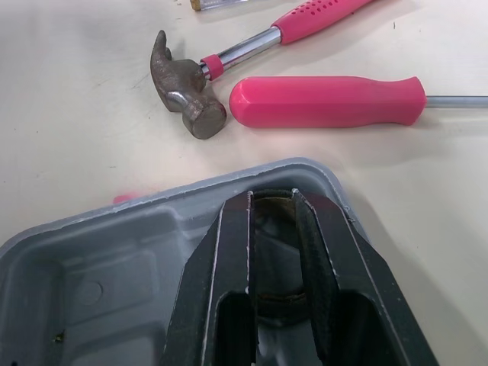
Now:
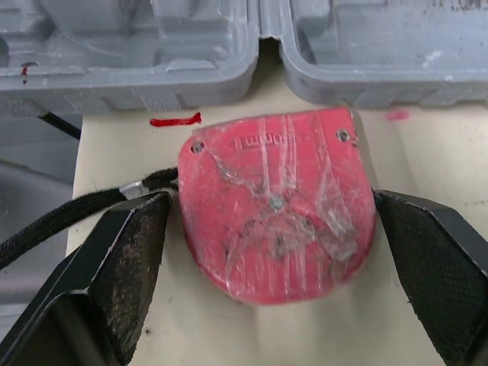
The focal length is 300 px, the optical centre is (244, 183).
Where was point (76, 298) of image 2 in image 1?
on the gripper
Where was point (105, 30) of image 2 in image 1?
out of view
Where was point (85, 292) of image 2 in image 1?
on the gripper
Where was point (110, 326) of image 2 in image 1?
on the gripper
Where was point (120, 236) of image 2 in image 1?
on the gripper
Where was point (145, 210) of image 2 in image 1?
on the gripper
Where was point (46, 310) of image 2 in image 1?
on the gripper
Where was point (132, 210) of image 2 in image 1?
on the gripper
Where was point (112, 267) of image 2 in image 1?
on the gripper
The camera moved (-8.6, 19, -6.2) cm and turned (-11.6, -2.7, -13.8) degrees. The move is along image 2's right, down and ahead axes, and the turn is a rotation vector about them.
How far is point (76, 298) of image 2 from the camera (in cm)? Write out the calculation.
Match in image 1: it moves with the camera, so can't triangulate
Depth ≈ 5.5 cm
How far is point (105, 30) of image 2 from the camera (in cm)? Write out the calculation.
Match in image 1: out of view, so can't triangulate
Depth ≈ 12.0 cm
